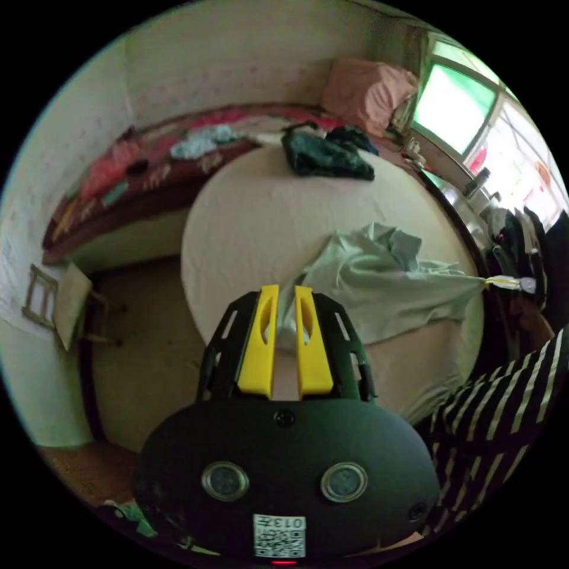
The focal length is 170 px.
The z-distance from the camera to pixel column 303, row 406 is 4.9 cm.
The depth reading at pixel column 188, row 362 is 87.8 cm.
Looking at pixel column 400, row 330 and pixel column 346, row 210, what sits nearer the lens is pixel column 400, row 330.
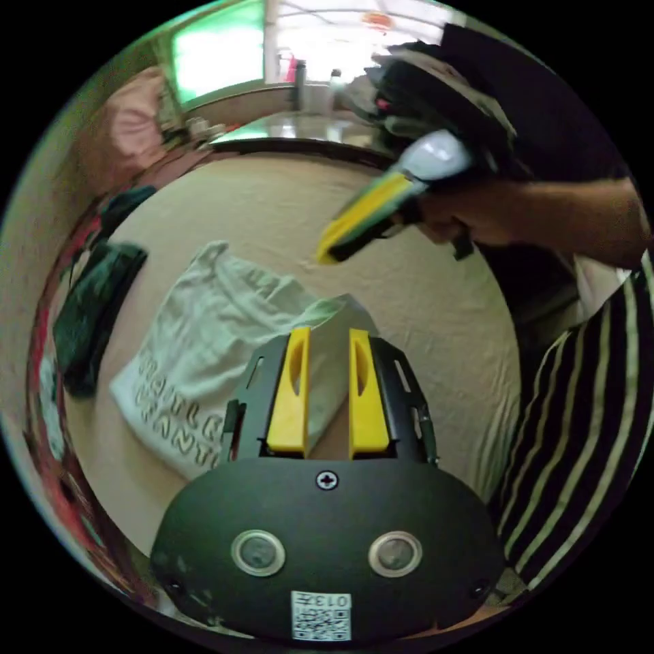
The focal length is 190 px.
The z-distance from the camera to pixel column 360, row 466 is 4.8 cm.
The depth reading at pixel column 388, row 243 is 36.5 cm.
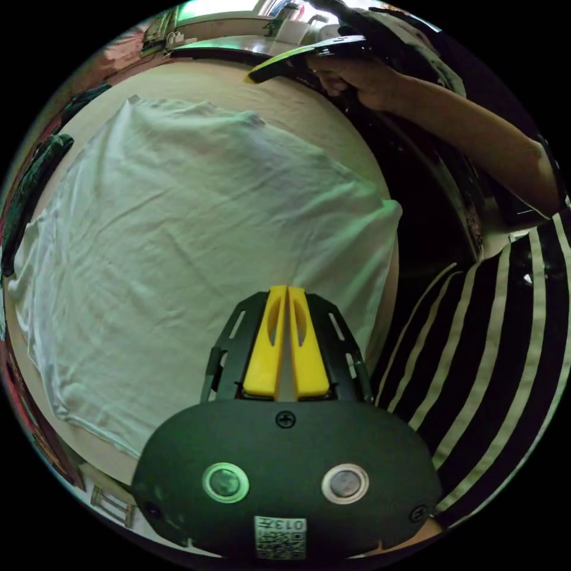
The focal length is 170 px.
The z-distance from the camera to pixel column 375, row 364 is 24.1 cm.
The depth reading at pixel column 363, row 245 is 23.0 cm.
